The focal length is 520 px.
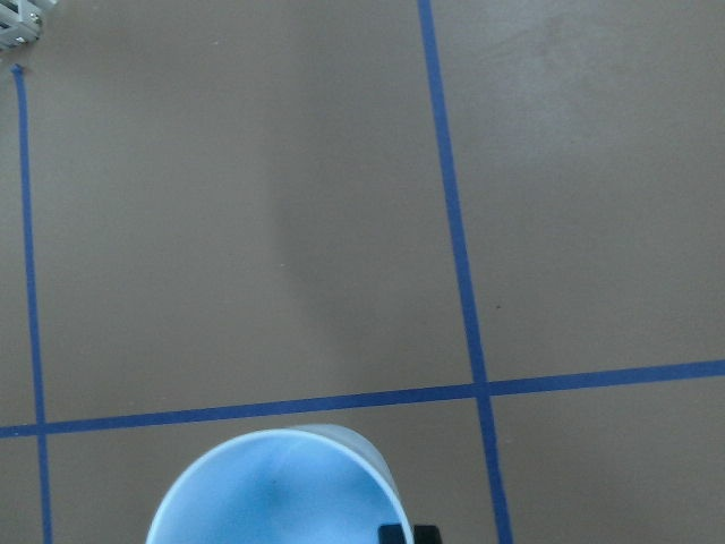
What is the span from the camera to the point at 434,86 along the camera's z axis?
400 millimetres

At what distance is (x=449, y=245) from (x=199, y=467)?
0.249 m

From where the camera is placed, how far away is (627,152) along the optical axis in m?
0.360

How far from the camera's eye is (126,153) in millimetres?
471

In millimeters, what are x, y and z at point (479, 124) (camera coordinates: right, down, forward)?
(87, -109, 389)

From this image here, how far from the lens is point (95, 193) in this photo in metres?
0.476

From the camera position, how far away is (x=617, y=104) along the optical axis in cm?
36.5

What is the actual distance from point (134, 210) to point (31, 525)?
29.7cm

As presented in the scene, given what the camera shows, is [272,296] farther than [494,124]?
Yes

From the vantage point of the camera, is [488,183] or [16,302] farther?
[16,302]

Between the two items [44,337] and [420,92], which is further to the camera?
[44,337]

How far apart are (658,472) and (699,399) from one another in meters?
0.054

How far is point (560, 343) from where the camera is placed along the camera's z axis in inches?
14.21

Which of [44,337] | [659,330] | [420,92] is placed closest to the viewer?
[659,330]

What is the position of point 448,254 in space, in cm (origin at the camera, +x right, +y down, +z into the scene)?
(6.3, -1.2, 38.7)

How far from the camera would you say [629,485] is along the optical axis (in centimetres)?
34.3

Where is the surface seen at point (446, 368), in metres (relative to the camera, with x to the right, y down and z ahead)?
(0.061, 0.072, 0.380)

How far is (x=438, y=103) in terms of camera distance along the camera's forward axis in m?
0.398

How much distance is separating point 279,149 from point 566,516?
1.133 feet

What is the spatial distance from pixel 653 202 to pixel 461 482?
0.234 meters

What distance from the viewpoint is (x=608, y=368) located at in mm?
352

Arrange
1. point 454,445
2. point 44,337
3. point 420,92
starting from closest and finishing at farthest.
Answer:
1. point 454,445
2. point 420,92
3. point 44,337

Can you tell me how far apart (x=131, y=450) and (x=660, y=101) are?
49.0 cm
